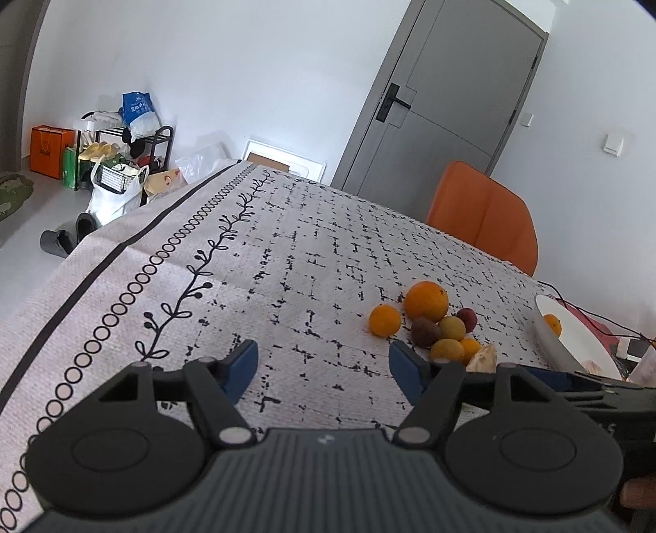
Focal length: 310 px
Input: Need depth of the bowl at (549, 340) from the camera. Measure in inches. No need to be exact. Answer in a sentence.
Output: From the lens, the bowl at (549, 340) is about 11 inches away.
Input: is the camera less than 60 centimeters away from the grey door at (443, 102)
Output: No
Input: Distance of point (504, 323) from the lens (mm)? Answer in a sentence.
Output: From the viewpoint of this photo, point (504, 323) is 338 millimeters away.
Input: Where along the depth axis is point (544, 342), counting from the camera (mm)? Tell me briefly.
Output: Measured from the camera, point (544, 342) is 304 millimeters away.
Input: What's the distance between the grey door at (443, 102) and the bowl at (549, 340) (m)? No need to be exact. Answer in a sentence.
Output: The real-world distance between the grey door at (443, 102) and the bowl at (549, 340) is approximately 1.61 meters.
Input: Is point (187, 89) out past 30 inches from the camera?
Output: Yes
